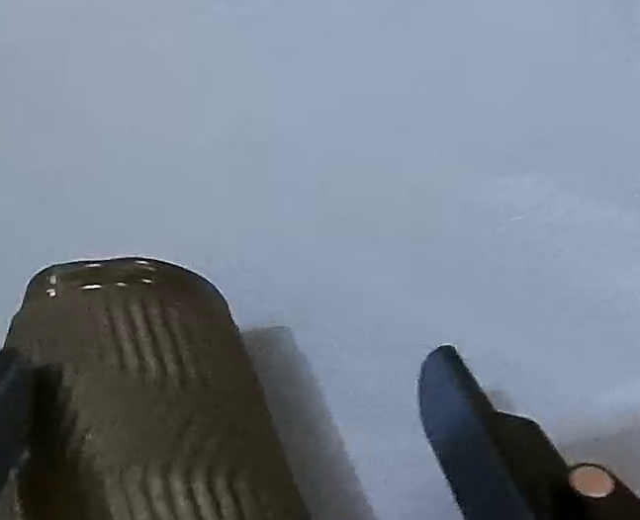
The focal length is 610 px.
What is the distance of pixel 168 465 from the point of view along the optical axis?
105 mm

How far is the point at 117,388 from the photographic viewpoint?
113 mm

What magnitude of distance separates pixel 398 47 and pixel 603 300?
0.468 ft

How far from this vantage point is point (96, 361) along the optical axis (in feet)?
0.383

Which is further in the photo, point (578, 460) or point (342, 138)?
point (342, 138)

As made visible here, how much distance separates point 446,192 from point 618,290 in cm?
6.8

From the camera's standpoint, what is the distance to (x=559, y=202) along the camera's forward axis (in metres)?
0.202

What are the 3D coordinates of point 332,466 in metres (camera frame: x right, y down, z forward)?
(0.005, 0.054, 0.155)

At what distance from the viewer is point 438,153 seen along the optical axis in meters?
0.219

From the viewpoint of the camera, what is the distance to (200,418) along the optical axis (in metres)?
0.115

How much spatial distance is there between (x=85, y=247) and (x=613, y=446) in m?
0.180

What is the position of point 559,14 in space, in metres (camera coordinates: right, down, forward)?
(0.123, -0.117, 0.270)

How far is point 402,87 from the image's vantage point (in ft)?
0.793

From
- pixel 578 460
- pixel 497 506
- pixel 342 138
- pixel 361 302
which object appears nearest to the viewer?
pixel 497 506

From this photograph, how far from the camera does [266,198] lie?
21.1cm

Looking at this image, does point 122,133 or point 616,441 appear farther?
point 122,133

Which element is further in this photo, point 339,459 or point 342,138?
point 342,138

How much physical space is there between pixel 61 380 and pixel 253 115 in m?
0.150

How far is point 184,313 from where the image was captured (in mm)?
130

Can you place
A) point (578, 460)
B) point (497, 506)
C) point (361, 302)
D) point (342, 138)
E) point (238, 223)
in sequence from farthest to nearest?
point (342, 138), point (238, 223), point (361, 302), point (578, 460), point (497, 506)

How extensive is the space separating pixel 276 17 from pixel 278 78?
50 millimetres

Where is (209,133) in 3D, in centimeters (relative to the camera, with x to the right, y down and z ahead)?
(-4.3, -4.9, 23.1)

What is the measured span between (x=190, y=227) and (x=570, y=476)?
15.4 centimetres
